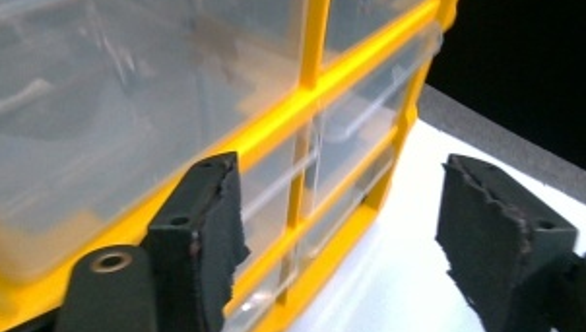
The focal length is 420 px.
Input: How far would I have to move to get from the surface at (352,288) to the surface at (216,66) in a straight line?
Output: Approximately 26.7 centimeters.
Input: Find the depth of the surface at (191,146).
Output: Approximately 12.9 centimeters.
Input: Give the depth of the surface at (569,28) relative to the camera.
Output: Approximately 101.5 centimeters.
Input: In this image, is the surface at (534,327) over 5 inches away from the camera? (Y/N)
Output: N.
